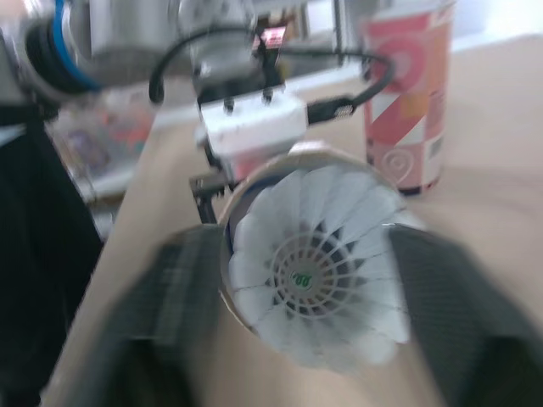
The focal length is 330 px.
**Tell me the distance between the camera and point (338, 220). (Unit: centimetres)**
Roughly 13cm

**Camera-to-point (148, 55) range, in centimetres?**
Roughly 23cm

**Give the depth of point (257, 296) relative to the camera. (Unit: centimetres)**
Roughly 13cm

**Distance, point (257, 296) to point (148, 55), in centimetres?**
Roughly 19cm

**does the camera sit more than 4.8cm from point (407, 294)
Answer yes or no.**
Yes

**Distance of point (2, 34) from camera < 16cm? Answer yes or no.**
No

